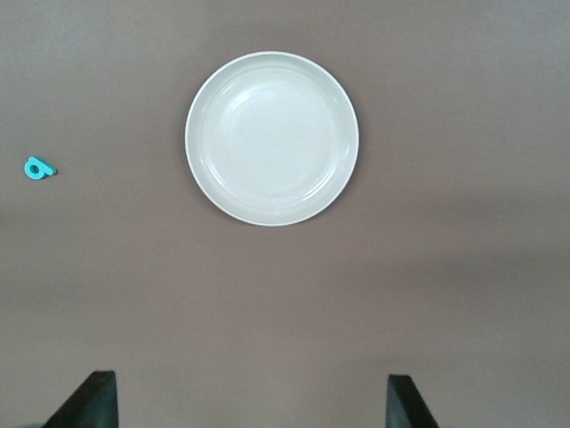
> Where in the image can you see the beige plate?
(271, 139)
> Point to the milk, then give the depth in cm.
This photo doesn't show any milk.
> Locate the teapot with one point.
This image doesn't seem to have a teapot in it.
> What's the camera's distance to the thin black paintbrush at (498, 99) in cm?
No thin black paintbrush in view, so I can't say.
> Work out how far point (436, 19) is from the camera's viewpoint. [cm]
Roughly 51 cm.
